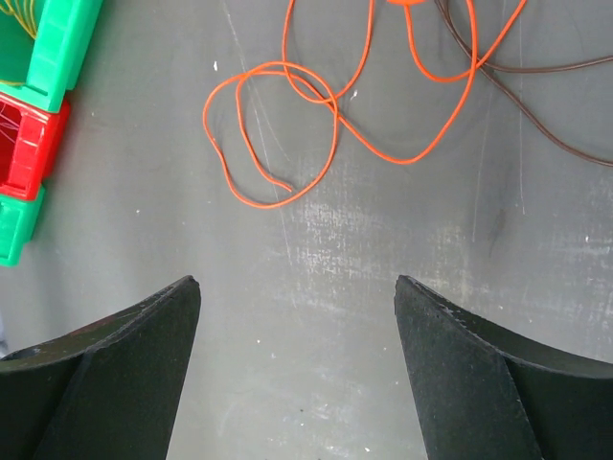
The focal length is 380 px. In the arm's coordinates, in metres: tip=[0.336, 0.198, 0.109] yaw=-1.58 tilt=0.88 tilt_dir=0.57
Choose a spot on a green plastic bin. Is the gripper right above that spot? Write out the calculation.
Green plastic bin: at (48, 62)
Where the gripper would land: (383, 244)
Gap right in the picture ≈ -0.280 m
Gap up in the picture ≈ 0.130 m
Picture right, in the arm's axes = (cos(yaw), sin(yaw)) = (cos(-1.58), sin(-1.58)) = (-0.009, -1.000)
Picture up, in the arm's axes = (-sin(yaw), cos(yaw)) = (1.000, -0.009)
Move = gap right × picture right + gap up × picture up = -0.280 × (-0.009, -1.000) + 0.130 × (1.000, -0.009) = (0.133, 0.279) m
New position = tip + move = (0.336, 0.198) + (0.133, 0.279) = (0.469, 0.477) m
Distance to move = √(0.133² + 0.279²) = 0.309 m
Lined up (within 0.02 m)? 0.309 ≥ 0.02, so no
